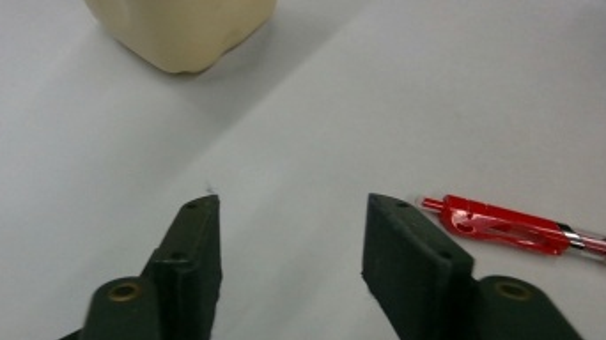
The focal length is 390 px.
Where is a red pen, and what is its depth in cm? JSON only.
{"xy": [525, 231], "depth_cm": 15.9}
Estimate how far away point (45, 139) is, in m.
0.188
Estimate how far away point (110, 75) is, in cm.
20.6
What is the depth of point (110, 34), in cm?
21.9
